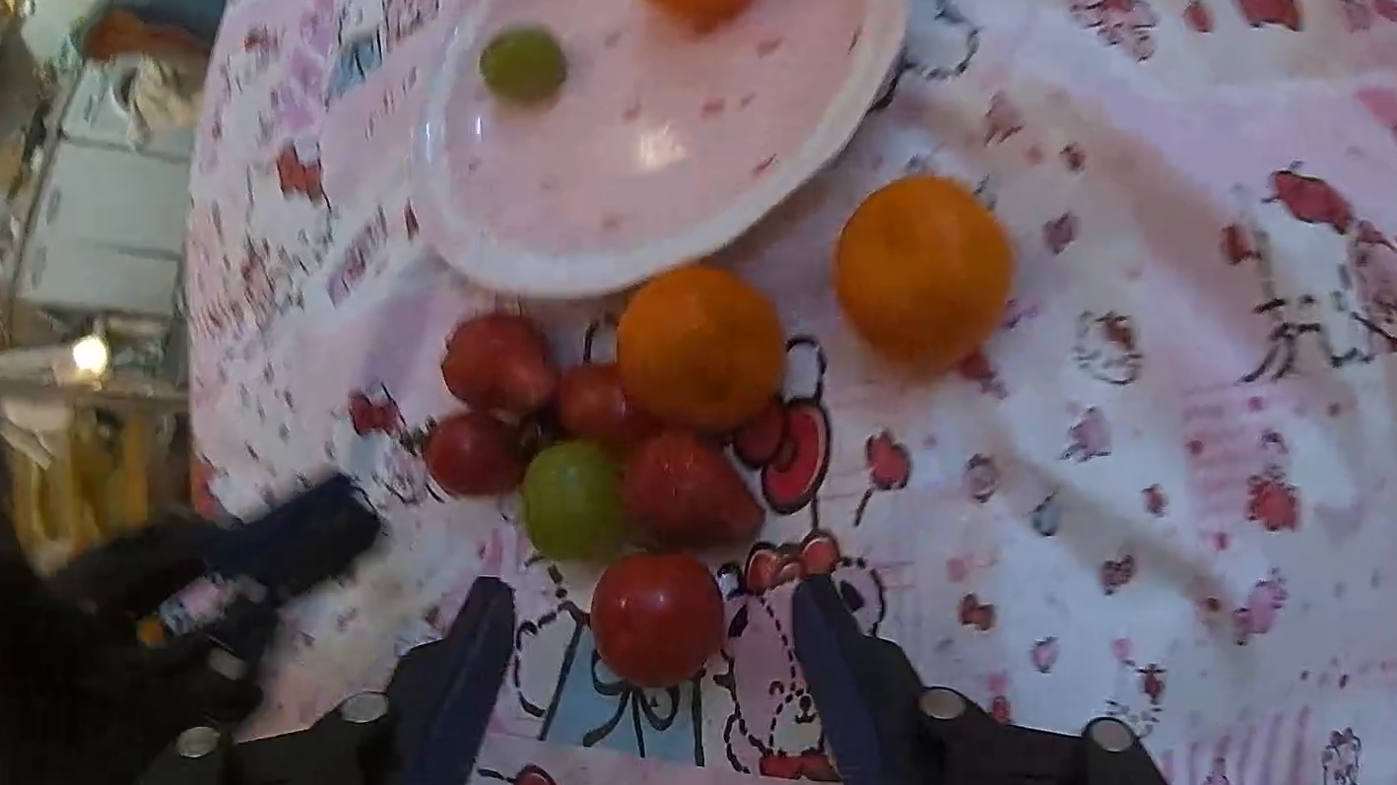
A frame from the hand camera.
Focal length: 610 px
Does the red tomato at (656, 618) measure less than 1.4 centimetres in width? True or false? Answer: false
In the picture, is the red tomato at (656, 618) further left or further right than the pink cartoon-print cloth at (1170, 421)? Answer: left
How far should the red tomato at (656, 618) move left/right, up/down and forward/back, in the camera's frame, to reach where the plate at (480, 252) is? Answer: left 5.9 centimetres; up 10.3 centimetres; forward 5.9 centimetres
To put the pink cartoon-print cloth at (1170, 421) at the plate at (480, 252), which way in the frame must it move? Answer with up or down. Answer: up
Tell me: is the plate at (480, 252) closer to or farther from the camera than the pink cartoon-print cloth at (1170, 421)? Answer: farther
